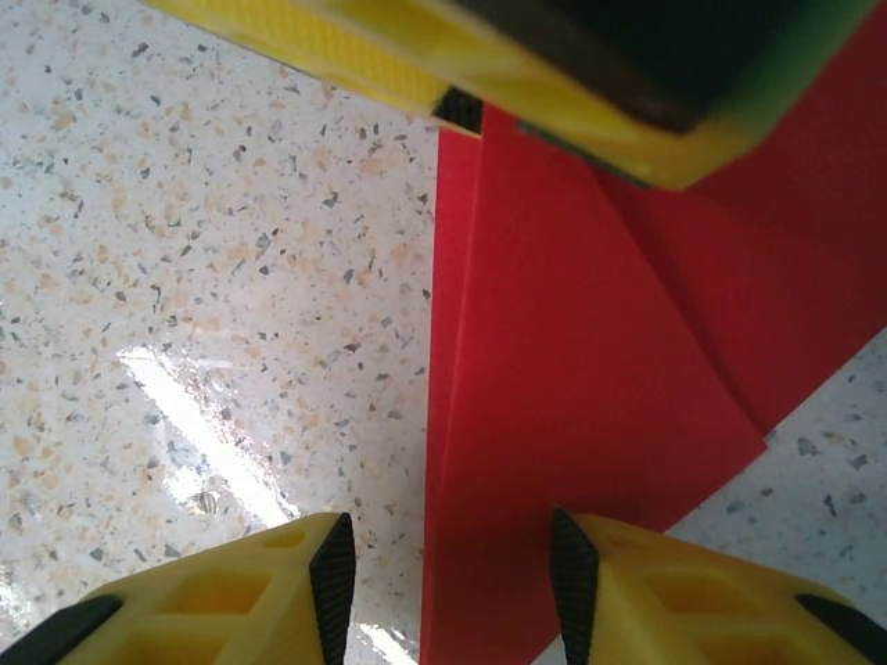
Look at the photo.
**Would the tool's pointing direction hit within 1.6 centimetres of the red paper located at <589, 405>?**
no

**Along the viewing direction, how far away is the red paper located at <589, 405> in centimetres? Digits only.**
10.6

